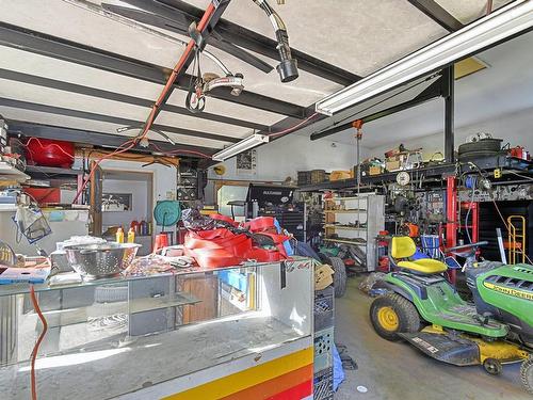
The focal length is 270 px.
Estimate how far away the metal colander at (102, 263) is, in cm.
102.4
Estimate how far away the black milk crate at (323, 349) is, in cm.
195.5
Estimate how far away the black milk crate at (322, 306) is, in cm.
201.6
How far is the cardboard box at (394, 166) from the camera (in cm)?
570.3
